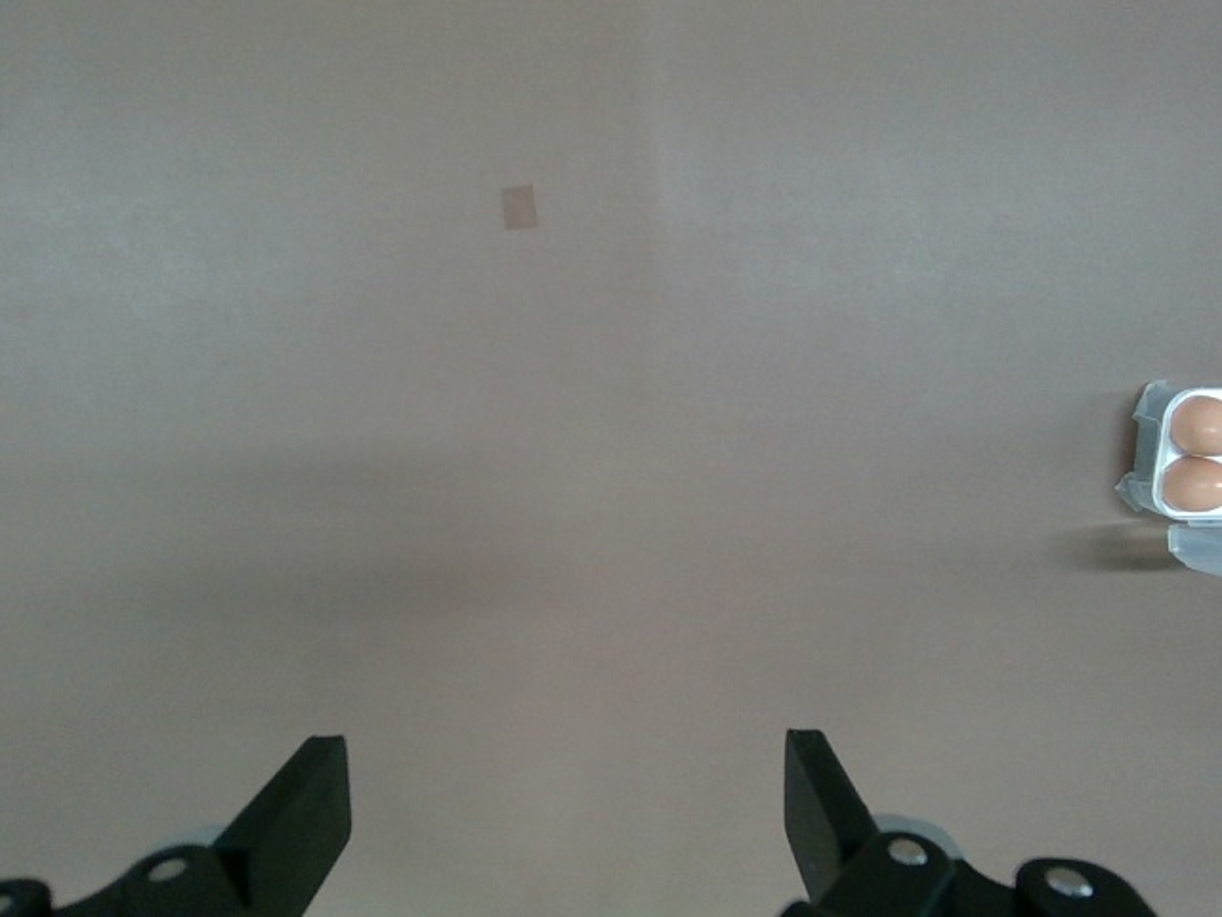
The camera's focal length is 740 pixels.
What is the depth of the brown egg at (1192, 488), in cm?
54.8
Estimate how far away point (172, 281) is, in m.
0.54
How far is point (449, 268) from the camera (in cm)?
54.4
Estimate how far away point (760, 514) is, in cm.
58.2
